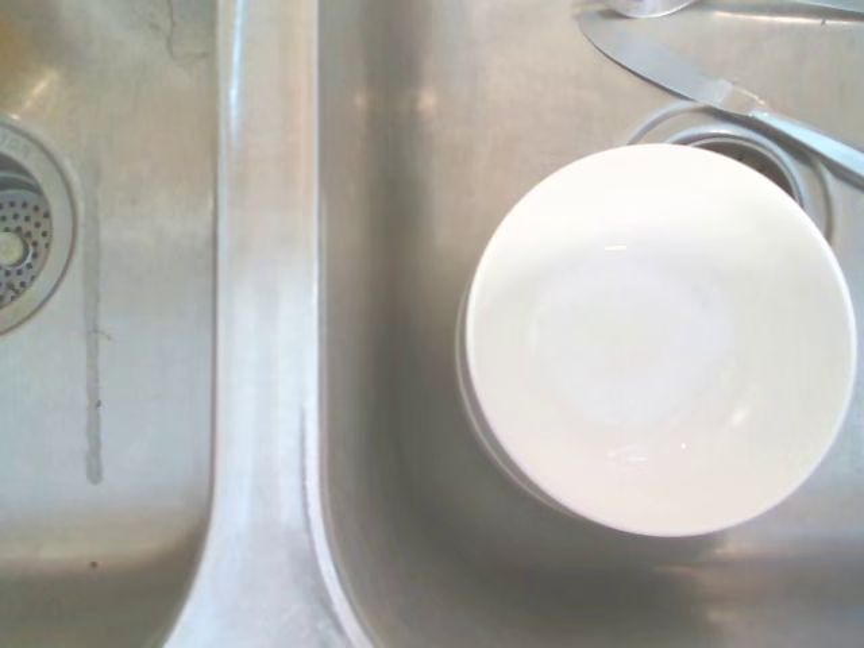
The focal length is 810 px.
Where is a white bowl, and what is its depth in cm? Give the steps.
Pixel: (658, 371)
Opposite edges: (594, 519), (729, 160)
Span in pixels = sqrt((729 - 594)**2 + (519 - 160)**2) = 384 px
Physical span ~ 15.6 cm
Distance = focal length * physical span / span in pixels = 810 * 15.6 / 384 = 32.9 cm
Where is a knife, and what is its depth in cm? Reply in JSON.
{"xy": [662, 66], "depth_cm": 44.4}
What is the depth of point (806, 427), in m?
0.331
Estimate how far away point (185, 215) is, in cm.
43.5
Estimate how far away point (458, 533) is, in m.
0.423
